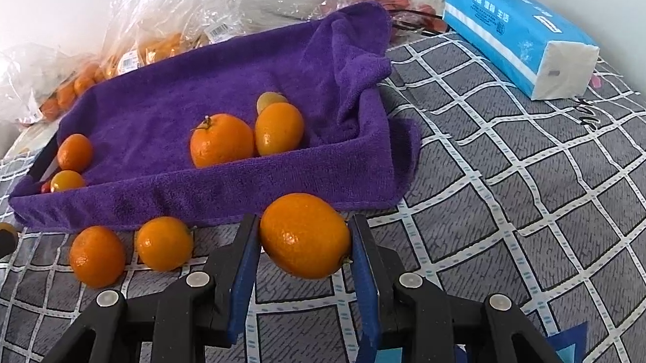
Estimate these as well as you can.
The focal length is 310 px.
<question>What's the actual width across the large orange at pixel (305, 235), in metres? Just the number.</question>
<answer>0.034</answer>
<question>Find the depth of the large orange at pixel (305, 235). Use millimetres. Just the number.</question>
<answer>100</answer>
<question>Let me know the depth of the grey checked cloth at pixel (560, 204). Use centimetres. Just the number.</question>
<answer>12.1</answer>
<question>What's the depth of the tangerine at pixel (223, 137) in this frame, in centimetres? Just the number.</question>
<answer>17.8</answer>
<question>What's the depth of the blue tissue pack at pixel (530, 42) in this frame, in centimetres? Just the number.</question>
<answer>16.9</answer>
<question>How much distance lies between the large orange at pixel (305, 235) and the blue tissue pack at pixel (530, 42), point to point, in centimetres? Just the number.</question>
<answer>21.0</answer>
